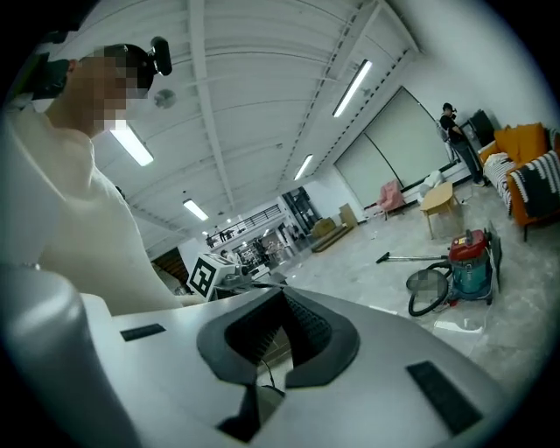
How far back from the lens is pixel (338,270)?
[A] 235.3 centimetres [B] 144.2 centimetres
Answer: [A]
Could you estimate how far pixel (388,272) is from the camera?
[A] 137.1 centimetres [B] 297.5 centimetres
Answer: [A]
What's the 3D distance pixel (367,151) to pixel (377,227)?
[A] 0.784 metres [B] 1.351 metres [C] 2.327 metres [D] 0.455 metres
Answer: [C]
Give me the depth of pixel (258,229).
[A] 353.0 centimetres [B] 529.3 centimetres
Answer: [B]
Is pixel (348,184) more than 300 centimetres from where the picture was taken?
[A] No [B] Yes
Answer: [B]
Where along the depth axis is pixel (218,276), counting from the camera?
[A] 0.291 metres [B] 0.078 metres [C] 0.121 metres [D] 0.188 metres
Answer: [D]
